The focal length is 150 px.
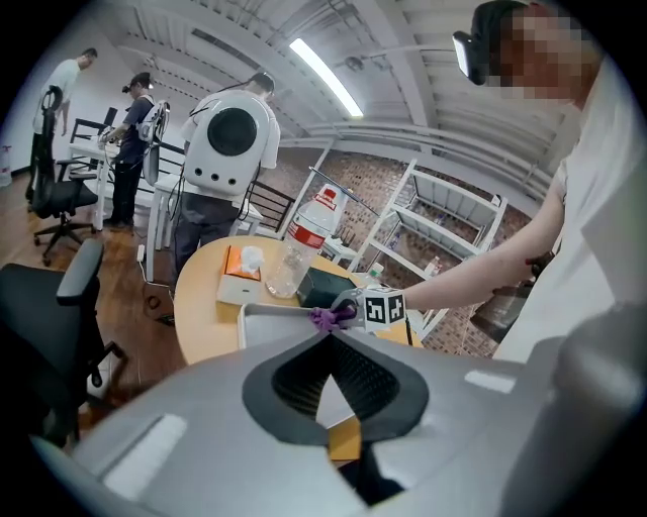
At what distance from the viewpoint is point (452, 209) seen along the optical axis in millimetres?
1428

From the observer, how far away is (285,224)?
322.5cm

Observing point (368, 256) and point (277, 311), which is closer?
point (277, 311)

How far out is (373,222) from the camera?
2239 mm

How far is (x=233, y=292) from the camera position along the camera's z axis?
29.8 cm

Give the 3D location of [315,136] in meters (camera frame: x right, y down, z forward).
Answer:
(-0.249, -2.987, 3.226)

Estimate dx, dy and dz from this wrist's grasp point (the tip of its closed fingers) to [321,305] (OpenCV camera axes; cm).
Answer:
(-2.0, 9.9, 35.0)

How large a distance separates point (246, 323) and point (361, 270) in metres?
2.03

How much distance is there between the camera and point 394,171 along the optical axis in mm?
2066

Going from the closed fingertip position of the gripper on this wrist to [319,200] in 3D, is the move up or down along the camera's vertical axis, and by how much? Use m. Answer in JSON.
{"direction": "up", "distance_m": 0.196}

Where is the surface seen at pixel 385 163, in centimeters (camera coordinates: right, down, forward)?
(97.2, -152.7, 217.0)

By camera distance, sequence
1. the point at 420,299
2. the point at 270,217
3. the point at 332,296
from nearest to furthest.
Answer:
the point at 420,299, the point at 332,296, the point at 270,217

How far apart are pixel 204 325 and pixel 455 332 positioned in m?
2.16

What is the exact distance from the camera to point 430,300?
284mm

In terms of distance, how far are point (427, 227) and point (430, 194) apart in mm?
459

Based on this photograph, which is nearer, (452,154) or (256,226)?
(256,226)

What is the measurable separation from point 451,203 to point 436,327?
56.03 inches

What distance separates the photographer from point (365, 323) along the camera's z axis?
11.79 inches

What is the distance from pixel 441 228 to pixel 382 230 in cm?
91.8

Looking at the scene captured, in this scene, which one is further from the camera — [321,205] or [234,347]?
[321,205]

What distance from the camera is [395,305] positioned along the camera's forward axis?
26.8cm

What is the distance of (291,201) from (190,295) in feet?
10.22

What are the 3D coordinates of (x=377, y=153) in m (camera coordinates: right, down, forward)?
(0.886, -1.766, 2.262)

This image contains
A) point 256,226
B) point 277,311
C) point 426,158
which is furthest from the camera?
point 426,158

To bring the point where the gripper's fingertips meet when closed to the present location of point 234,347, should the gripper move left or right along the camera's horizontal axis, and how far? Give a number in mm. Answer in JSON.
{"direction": "left", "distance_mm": 173}

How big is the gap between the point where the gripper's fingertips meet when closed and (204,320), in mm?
279

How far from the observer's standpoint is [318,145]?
10.370ft
